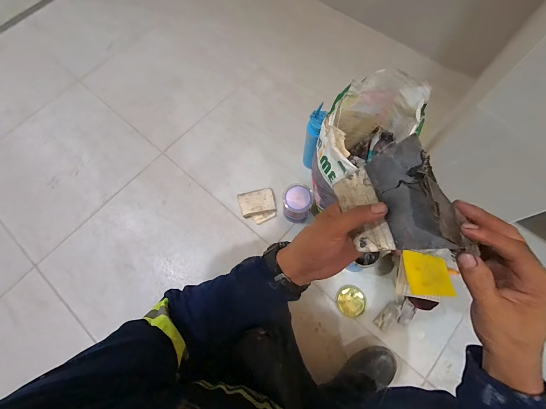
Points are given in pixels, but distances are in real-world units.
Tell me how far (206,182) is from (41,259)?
634mm

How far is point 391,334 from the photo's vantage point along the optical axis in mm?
853

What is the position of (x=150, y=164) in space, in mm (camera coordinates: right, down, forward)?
(-503, -164, 1079)

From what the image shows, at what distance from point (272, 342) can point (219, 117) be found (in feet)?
3.247

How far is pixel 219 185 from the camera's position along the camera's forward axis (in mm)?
1023

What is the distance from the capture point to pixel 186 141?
113.3cm

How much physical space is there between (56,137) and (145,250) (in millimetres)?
646

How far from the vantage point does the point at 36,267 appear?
3.029 feet

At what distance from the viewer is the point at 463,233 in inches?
9.56

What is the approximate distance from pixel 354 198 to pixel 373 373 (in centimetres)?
68.0

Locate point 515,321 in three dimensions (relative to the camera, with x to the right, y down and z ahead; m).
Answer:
(0.216, 0.105, 0.234)

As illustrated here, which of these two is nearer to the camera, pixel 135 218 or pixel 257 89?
pixel 135 218

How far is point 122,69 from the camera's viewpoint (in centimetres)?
122.8

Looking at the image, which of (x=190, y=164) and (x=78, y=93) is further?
(x=78, y=93)

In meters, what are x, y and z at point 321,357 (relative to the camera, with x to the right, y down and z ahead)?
(0.153, 0.481, 0.828)

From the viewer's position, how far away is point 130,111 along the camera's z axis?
3.834ft

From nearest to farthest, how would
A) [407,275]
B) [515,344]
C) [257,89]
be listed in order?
1. [515,344]
2. [407,275]
3. [257,89]

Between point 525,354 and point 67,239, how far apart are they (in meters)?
1.219

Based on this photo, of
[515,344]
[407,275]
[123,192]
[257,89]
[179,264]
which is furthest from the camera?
[257,89]

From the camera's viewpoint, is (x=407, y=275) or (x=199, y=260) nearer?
(x=407, y=275)

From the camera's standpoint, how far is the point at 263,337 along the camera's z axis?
40.4cm

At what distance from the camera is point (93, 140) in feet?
3.683

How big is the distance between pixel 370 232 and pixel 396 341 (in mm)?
744
